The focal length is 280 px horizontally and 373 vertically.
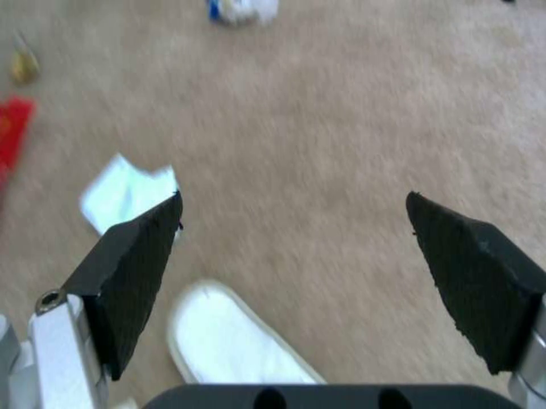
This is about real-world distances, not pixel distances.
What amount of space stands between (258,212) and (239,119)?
146 millimetres

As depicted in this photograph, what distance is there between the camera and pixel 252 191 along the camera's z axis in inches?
15.14

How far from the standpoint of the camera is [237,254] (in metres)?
0.339

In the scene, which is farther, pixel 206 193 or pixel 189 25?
pixel 189 25

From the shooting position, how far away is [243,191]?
38.4 cm

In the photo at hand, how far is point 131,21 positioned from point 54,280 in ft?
1.533

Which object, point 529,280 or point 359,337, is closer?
point 529,280

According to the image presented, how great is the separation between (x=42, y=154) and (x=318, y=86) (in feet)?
1.482

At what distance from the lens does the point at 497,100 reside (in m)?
0.486

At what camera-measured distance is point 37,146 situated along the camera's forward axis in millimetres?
424

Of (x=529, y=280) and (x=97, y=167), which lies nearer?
(x=529, y=280)

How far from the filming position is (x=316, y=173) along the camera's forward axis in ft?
1.315

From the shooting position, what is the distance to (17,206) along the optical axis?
372 millimetres

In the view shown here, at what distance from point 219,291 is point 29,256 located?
25.1cm

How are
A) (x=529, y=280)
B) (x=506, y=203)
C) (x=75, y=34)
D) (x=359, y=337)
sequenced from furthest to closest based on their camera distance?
(x=75, y=34) > (x=506, y=203) > (x=359, y=337) > (x=529, y=280)

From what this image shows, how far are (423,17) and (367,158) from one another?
392 mm

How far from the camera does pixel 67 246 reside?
34.4 centimetres

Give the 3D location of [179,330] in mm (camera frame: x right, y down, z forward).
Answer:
(-94, 94, 273)

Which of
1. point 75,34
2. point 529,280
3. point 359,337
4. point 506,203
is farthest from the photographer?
point 75,34

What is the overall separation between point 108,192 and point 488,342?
0.395m

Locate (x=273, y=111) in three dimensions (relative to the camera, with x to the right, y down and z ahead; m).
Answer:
(0.000, -0.116, 0.464)

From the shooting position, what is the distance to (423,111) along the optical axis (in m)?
0.470

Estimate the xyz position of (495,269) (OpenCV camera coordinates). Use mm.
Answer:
(61, 14, 75)
